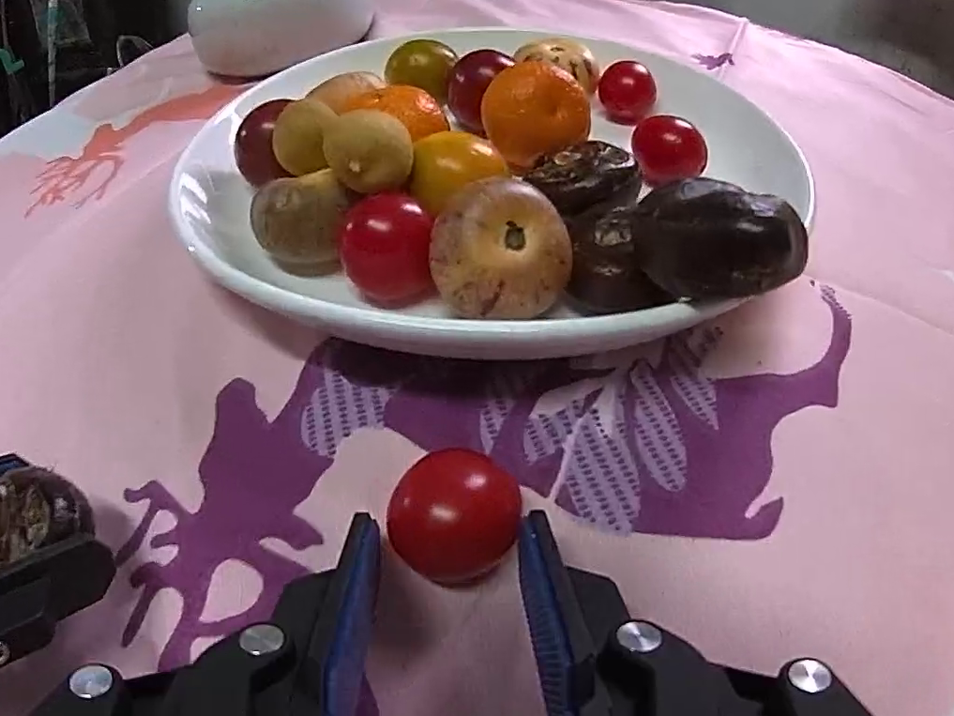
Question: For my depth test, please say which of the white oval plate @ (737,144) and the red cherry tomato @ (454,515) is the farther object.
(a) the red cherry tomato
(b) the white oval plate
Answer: (b)

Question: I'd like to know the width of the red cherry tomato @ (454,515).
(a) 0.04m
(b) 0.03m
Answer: (b)

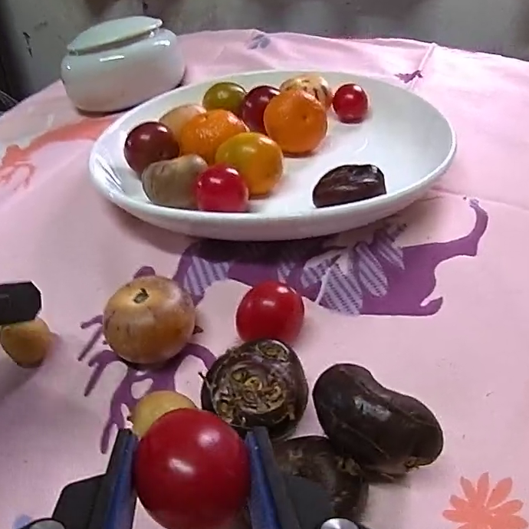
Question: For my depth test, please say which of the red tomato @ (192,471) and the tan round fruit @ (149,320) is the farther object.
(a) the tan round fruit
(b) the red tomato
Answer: (a)

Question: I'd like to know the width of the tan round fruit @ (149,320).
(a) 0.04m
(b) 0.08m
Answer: (a)

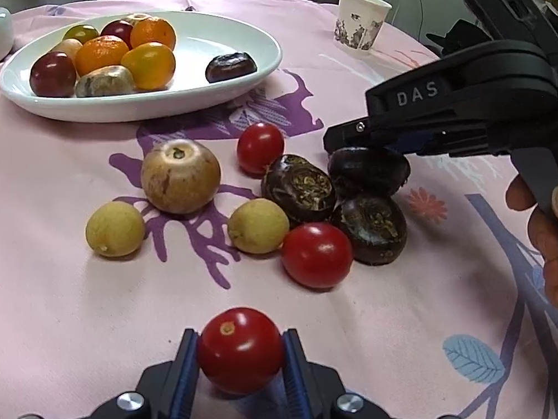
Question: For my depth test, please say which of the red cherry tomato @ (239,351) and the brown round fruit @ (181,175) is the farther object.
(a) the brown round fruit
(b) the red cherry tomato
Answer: (a)

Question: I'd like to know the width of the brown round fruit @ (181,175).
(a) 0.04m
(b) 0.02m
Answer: (a)

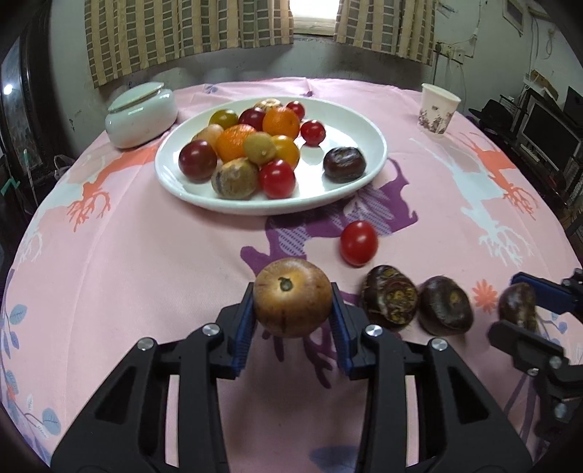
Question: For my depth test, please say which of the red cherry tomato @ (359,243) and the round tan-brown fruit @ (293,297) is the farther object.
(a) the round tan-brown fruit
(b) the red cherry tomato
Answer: (b)

